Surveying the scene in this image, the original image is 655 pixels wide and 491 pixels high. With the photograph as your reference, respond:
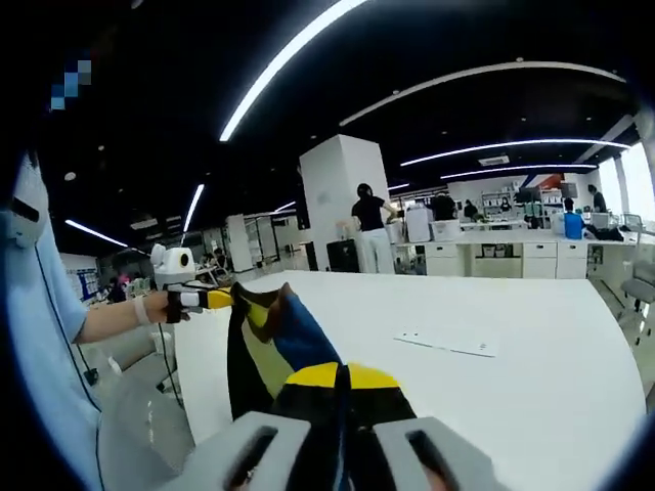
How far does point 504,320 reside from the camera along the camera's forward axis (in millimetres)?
493

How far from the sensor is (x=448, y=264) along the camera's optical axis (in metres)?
2.185

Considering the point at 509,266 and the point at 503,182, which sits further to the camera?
the point at 503,182

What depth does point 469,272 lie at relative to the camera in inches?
100.43

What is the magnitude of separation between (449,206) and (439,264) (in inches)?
84.74

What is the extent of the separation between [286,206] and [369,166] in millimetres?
3185

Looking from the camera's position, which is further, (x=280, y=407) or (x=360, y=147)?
(x=360, y=147)

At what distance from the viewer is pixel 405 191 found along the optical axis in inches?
224.67

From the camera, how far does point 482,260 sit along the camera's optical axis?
379.8cm

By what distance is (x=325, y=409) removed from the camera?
65 millimetres

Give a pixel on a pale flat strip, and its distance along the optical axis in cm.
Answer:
(447, 343), 48.5 cm

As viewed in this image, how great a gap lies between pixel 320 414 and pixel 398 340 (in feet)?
1.815

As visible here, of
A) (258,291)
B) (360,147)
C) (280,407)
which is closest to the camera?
(280,407)

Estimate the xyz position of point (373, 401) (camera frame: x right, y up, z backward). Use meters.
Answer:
(0.013, -0.053, -0.069)

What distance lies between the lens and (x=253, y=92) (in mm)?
1455

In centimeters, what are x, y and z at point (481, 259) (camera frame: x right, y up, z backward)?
(301.9, 6.4, -385.6)

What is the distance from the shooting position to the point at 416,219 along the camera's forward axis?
2418 millimetres

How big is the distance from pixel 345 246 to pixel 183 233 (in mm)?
5071
